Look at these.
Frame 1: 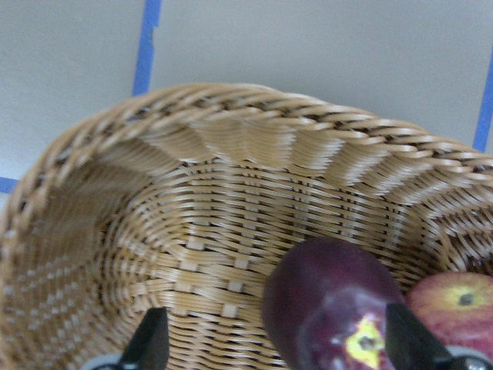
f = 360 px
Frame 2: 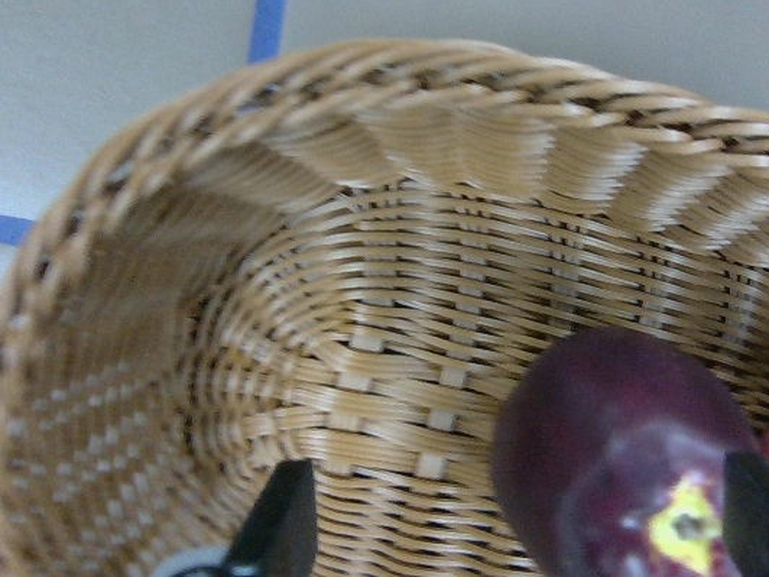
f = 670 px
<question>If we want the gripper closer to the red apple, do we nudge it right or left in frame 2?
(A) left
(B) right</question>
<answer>(B)</answer>
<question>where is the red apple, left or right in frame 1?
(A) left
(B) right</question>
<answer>(B)</answer>
